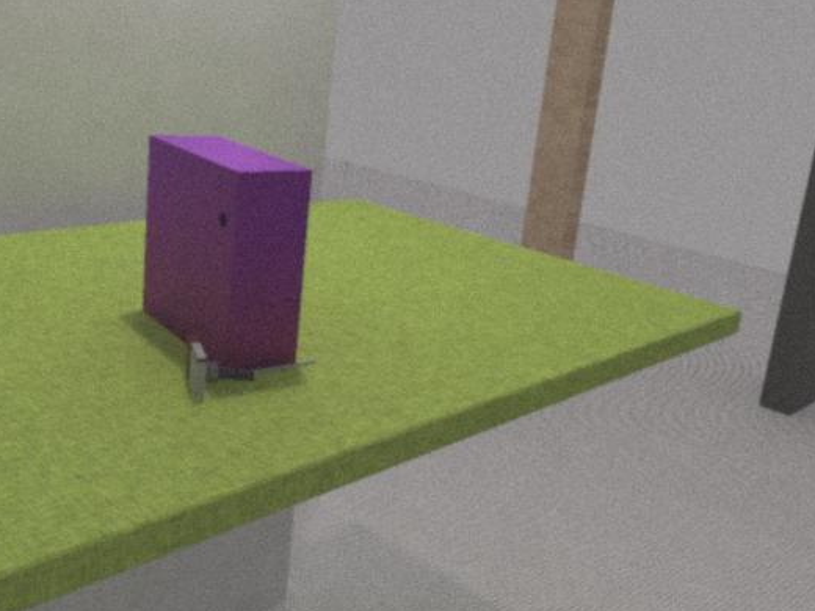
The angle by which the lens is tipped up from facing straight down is 73°.
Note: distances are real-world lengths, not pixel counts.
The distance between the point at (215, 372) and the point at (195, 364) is 0.03 m.
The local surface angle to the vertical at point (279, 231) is 0°.
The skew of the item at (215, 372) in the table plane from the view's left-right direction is 2°.
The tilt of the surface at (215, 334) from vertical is 0°.
